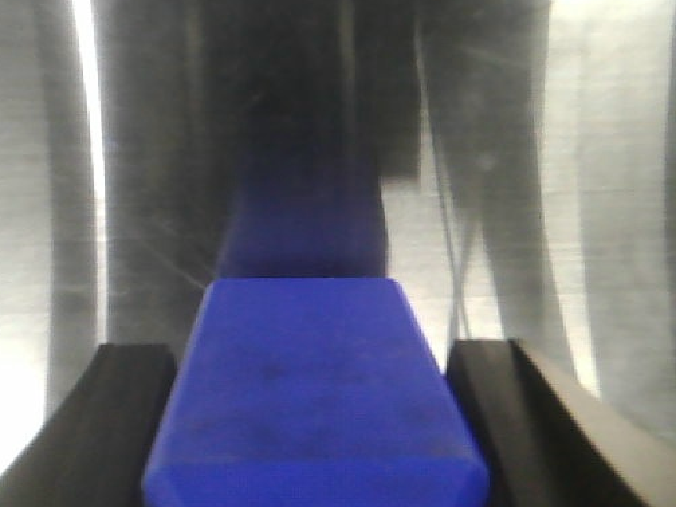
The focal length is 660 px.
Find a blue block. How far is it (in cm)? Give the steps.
Position in the image: (314, 431)
Opposite edges: (165, 415), (460, 415)
Size in the image = 460 - 165 = 295 px
Actual size ~ 3.8 cm
Depth = focal length * actual size / size in the image = 660 * 3.8 / 295 = 8.5 cm
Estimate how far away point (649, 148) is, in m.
0.152
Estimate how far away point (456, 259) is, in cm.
15.8
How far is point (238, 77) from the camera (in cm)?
14.8
